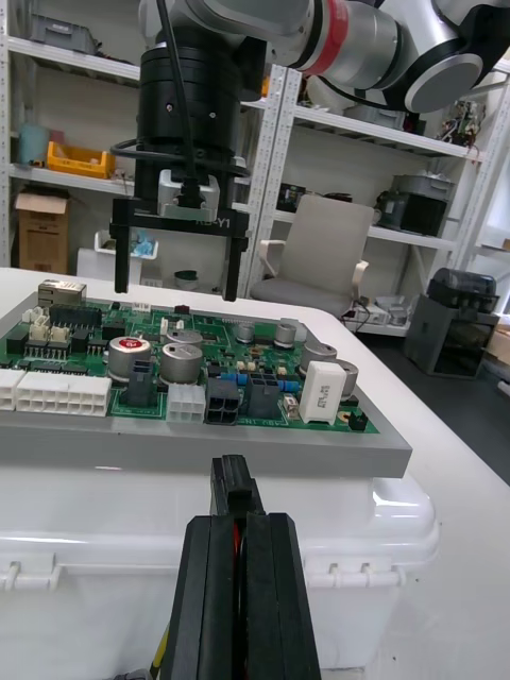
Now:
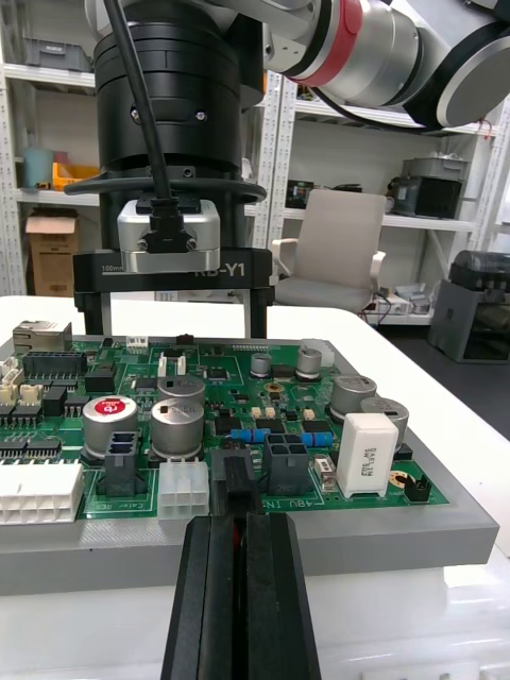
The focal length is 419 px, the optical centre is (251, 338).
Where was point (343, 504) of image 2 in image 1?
[302, 426]
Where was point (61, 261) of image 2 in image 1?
[48, 241]
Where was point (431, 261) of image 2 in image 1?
[412, 276]
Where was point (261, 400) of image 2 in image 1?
[245, 358]
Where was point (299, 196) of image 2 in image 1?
[290, 199]
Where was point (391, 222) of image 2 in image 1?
[377, 234]
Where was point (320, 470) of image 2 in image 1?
[287, 403]
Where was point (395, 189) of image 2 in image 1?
[384, 203]
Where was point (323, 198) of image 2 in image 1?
[313, 203]
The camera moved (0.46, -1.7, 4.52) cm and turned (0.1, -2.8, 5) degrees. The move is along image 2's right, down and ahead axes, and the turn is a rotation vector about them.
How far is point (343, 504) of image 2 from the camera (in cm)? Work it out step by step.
Same point in image 1: (302, 426)
Lens distortion: small
Without the rotation = (302, 426) rotated by (-0.1, 2.8, -5) degrees = (331, 422)
Shift in y = 422 - 504 = -82 px
Pixels from centre = 422 - 338 = 84 px
Depth = (focal length * move down - pixels from centre * move ahead) / shift = (419 * (-1.7) - 84 * 4.52) / (-82) = (-712.3 - 379.68) / (-82) = -1091.98 / (-82) = 13.3 cm
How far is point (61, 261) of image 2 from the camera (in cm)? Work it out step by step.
Same point in image 1: (48, 241)
Lens distortion: small
Without the rotation = (48, 241) rotated by (-0.1, 2.8, -5) degrees = (65, 261)
Shift in x = 65 - 61 = 4 px, too small to triangulate
Estimated depth ≈ 239.9 cm
